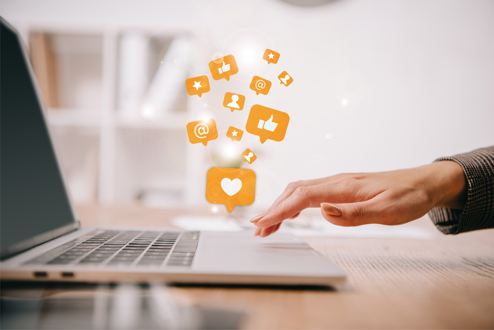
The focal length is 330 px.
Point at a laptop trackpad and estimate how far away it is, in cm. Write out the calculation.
Pixel: (258, 255)
Endpoints: (200, 249), (329, 262)
Apparent span = sqrt((329 - 200)^2 + (262 - 249)^2) = 130 px
Physical span ≈ 9.1 cm
Distance from the camera = focal length * physical span / apparent span = 330 * 9.1 / 130 = 23.1 cm
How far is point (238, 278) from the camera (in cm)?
19.5
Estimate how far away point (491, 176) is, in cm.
28.4
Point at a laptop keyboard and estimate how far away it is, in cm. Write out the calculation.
Pixel: (126, 249)
Endpoints: (26, 262), (195, 245)
Apparent span = sqrt((195 - 26)^2 + (262 - 245)^2) = 170 px
Physical span ≈ 12.1 cm
Distance from the camera = focal length * physical span / apparent span = 330 * 12.1 / 170 = 23.5 cm
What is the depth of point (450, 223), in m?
0.31
